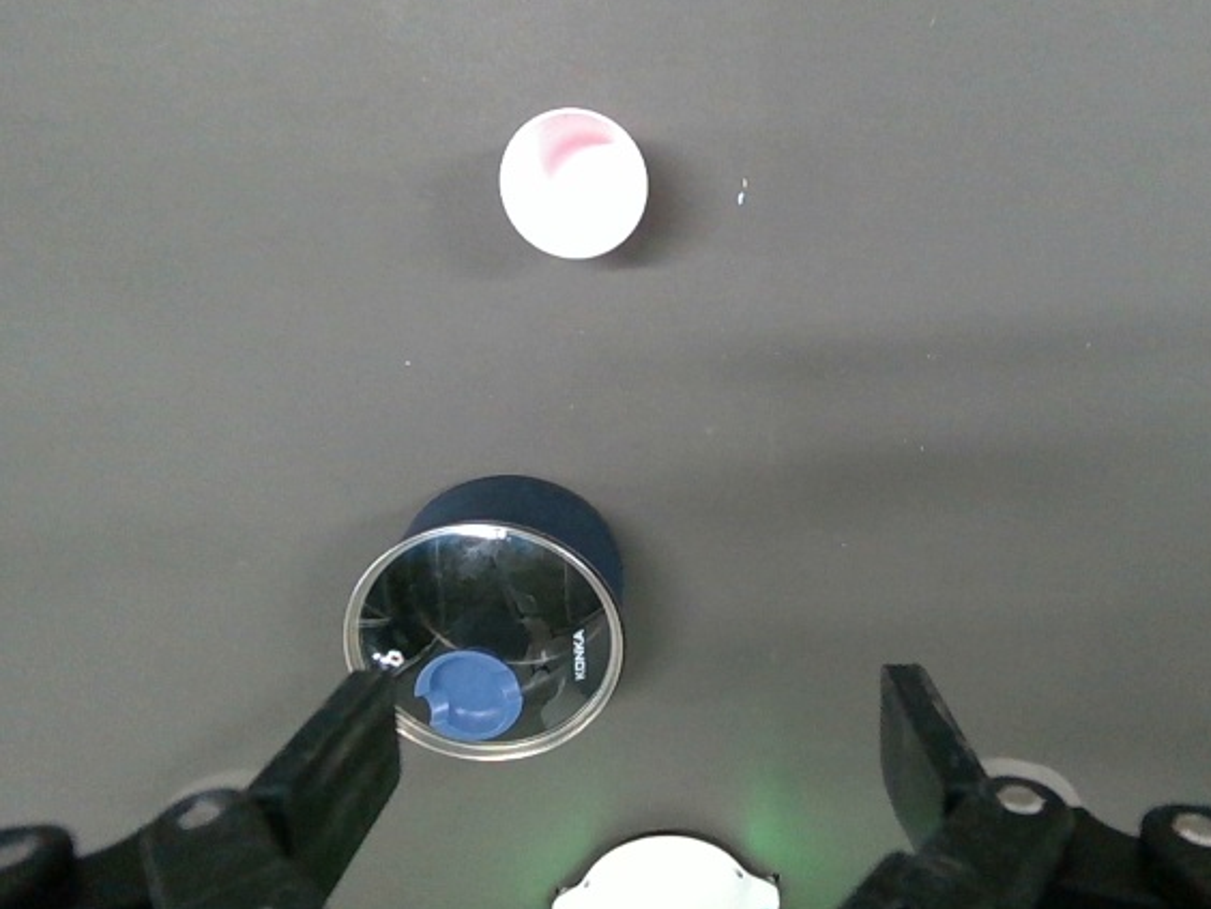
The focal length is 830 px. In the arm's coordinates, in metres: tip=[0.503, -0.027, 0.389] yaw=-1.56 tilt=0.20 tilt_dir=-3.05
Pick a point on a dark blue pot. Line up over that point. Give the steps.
Dark blue pot: pixel (492, 626)
Going straight down, the gripper lands at: (666, 330)
Offset right in the image ~ -0.113 m
Offset up in the image ~ -0.168 m
Image right, in the arm's axes = (cos(yaw), sin(yaw)) = (cos(-1.56), sin(-1.56)) = (0.011, -1.000)
Image up, in the arm's axes = (-sin(yaw), cos(yaw)) = (1.000, 0.011)
Move = offset right * image right + offset up * image up = -0.113 * (0.011, -1.000) + (-0.168) * (1.000, 0.011) = (-0.169, 0.111) m
Target = tip + move = (0.503, -0.027) + (-0.169, 0.111) = (0.334, 0.084) m
Distance to move = sqrt((-0.169)**2 + 0.111**2) = 0.202 m
Already lined up (within 0.02 m)? 0.202 >= 0.02, so no
